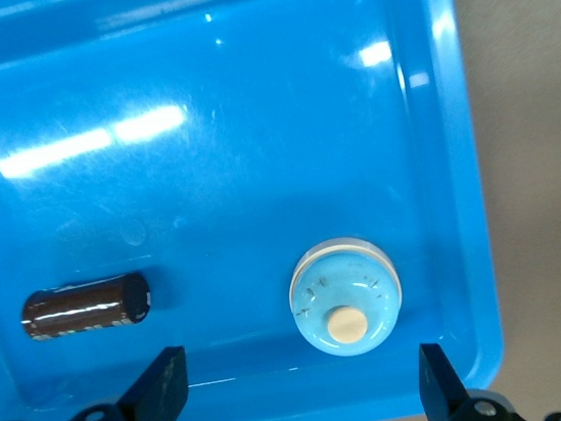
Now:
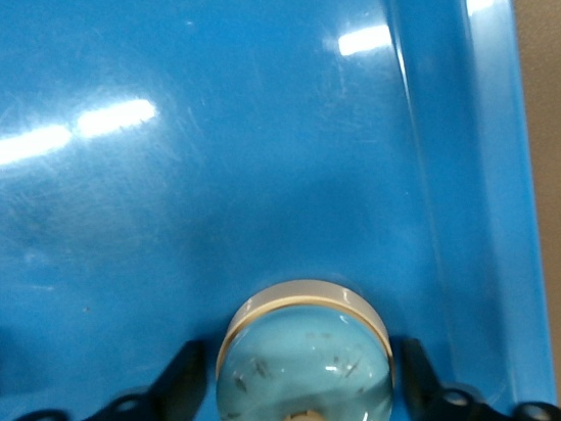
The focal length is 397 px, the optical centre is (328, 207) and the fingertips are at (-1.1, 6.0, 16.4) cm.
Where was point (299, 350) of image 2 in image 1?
[344, 272]
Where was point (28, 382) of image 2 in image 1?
[170, 300]
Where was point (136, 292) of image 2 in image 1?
[239, 244]
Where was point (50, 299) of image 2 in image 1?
[187, 248]
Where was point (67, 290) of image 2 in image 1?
[198, 242]
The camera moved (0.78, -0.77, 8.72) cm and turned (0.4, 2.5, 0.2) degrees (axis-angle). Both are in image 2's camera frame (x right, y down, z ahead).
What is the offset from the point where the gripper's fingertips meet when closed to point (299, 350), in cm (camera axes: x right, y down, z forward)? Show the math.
In image 1: (344, 272)
Lens distortion: small
With the camera's turn undone = (344, 272) rotated by (-0.4, -2.5, -0.2) degrees = (327, 275)
Parallax in y = 275 - 350 = -75 px
Pixels from centre = 275 - 207 = 68 px
Depth = (focal length × move down - pixels from centre × move ahead) / parallax = (397 × (-0.77) - 68 × 8.72) / (-75) = (-305.69 - 592.96) / (-75) = -898.65 / (-75) = 12.0 cm
Right of the camera = (x - centre x) × depth / focal length = (299 - 328) × 12.0 / 397 = -0.9 cm
Down from the camera = (y - centre y) × depth / focal length = (350 - 207) × 12.0 / 397 = 4.3 cm
From the fingertips = (right, down, depth) - fingertips = (-0.9, 4.3, 12.0) - (-1.1, 6.0, 16.4) = (0.2, -1.7, -4.4) cm
Between the fingers? no
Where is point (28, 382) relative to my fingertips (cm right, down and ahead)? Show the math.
In image 1: (170, 300)
Lens distortion: small
With the camera's turn undone = (170, 300) rotated by (-0.4, -2.5, -0.2) degrees = (150, 305)
Parallax in x = 150 - 28 = 122 px
Pixels from centre = 150 - 328 = -178 px
Depth = (focal length × move right - pixels from centre × move ahead) / parallax = (397 × 0.78 - (-178) × 8.72) / 122 = (309.66 - (-1552.16)) / 122 = 1861.82 / 122 = 15.3 cm
Right of the camera ≈ -11.7 cm
Down from the camera ≈ 6.8 cm
From the fingertips = (right, down, depth) - fingertips = (-11.7, 6.8, 15.3) - (-1.1, 6.0, 16.4) = (-10.6, 0.8, -1.1) cm
Between the fingers? no
